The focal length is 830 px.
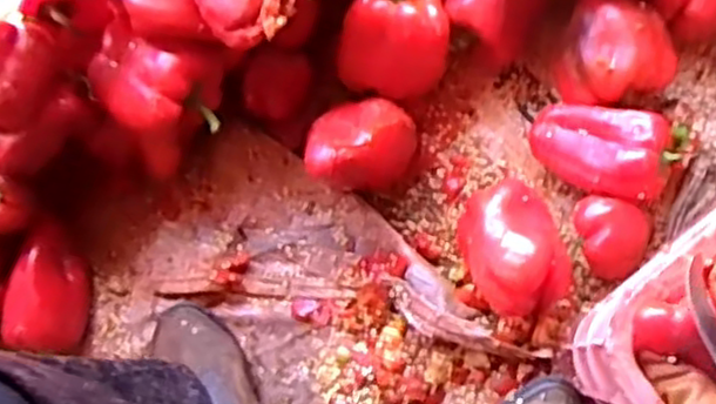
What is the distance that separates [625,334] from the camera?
474mm

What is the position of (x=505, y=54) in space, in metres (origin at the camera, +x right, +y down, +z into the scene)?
(0.149, -0.149, 0.820)

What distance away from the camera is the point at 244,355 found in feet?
2.644

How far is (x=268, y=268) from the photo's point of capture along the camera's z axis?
81.8 centimetres

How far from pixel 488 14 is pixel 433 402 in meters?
0.363

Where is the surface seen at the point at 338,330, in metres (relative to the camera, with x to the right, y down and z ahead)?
(-0.017, 0.121, 0.800)

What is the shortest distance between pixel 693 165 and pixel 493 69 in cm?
21.5

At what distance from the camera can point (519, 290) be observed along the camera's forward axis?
696 millimetres

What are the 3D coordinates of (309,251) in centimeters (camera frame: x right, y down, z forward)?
(-4.7, 4.8, 82.2)

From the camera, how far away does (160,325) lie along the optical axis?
2.657 ft

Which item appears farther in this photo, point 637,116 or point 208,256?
point 208,256

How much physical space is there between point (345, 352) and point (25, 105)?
36.4 cm

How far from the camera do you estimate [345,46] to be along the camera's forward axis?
760 mm

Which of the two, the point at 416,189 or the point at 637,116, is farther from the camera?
the point at 416,189

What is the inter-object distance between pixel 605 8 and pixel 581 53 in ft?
0.156

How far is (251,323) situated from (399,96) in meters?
0.263

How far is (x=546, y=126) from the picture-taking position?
76.2 cm

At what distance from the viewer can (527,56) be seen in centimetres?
83.0

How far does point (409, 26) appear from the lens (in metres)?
0.742

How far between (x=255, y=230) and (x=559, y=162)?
11.82 inches
